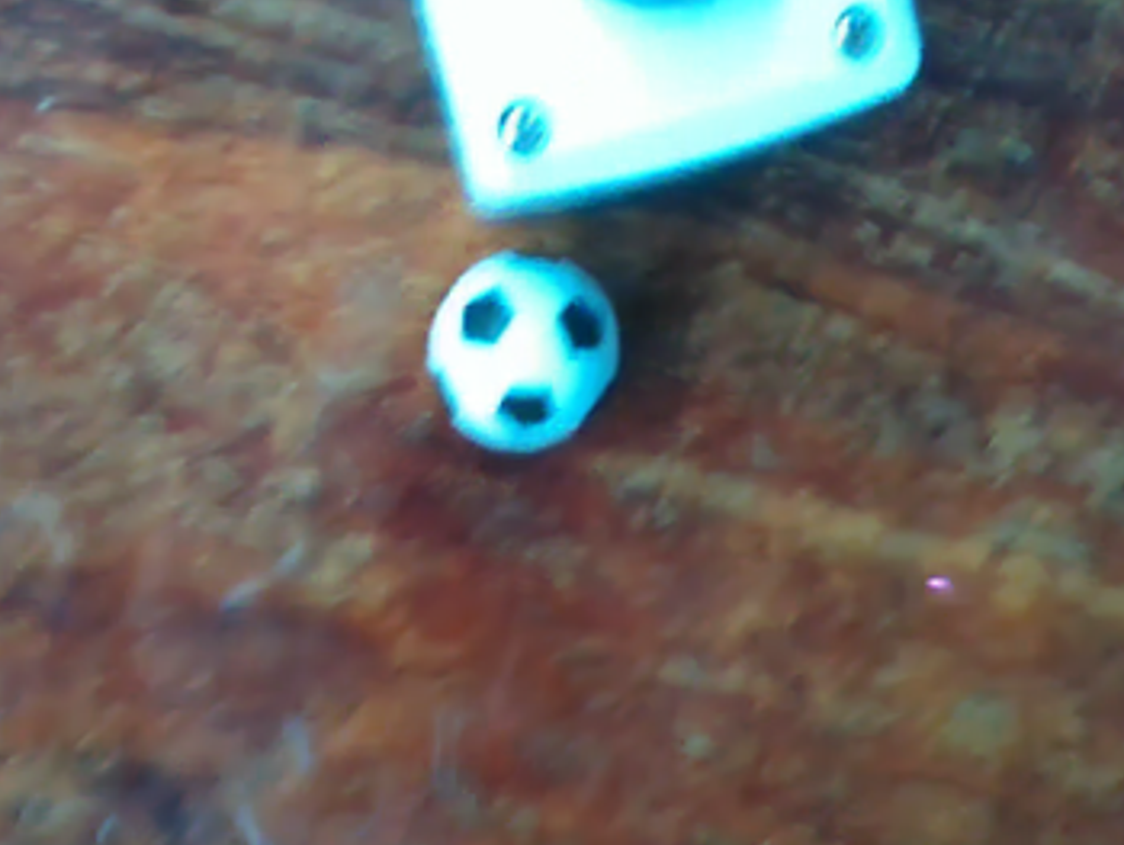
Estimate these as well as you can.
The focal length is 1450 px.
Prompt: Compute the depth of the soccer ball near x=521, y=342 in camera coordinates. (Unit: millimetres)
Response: 259 millimetres

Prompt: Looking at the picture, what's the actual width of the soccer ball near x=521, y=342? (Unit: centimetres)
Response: 3.5 centimetres

